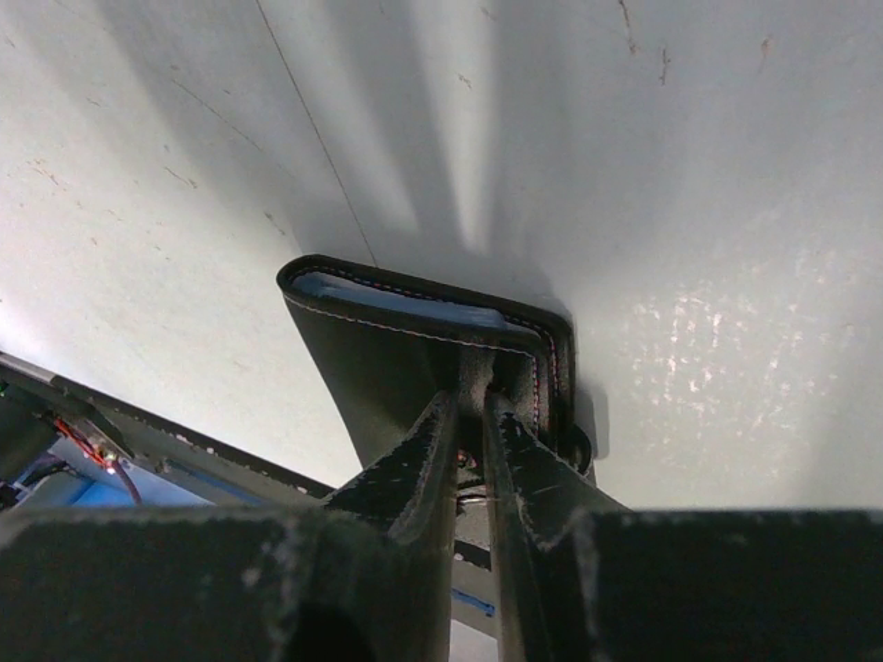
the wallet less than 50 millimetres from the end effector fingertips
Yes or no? Yes
